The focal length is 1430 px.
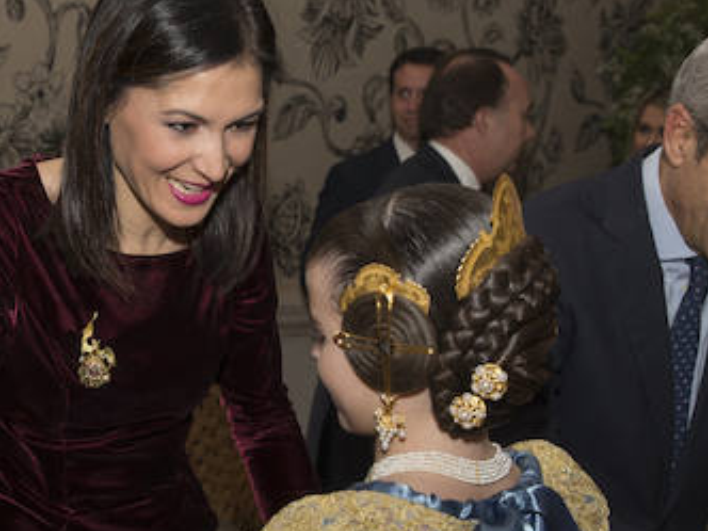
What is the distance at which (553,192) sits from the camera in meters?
2.15

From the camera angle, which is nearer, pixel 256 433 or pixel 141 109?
pixel 141 109

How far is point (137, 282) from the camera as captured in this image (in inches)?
71.9

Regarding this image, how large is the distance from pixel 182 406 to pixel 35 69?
2.01 metres

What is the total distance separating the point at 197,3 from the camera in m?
1.63

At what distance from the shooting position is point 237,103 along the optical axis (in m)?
1.65

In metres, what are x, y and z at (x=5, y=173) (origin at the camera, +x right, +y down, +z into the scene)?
(-0.46, -0.12, 1.84)

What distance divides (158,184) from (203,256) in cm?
24

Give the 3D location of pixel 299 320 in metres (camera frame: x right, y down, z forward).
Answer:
(-0.18, 0.18, 4.58)

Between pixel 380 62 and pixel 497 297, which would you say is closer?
pixel 497 297

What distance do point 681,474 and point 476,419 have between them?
823 mm

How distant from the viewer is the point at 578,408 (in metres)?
2.03

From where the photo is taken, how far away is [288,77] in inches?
170

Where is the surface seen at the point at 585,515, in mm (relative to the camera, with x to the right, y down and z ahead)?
(242, 264, 1536)

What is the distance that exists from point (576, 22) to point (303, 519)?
4151 millimetres

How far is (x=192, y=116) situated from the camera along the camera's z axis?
5.35 feet

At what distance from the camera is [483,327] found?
134 centimetres

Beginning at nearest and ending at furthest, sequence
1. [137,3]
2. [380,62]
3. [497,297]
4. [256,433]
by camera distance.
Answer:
[497,297] → [137,3] → [256,433] → [380,62]

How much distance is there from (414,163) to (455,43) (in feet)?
4.25

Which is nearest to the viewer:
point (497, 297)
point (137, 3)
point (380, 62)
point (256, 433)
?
point (497, 297)

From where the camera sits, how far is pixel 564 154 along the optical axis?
17.5 feet

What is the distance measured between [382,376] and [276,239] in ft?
10.0
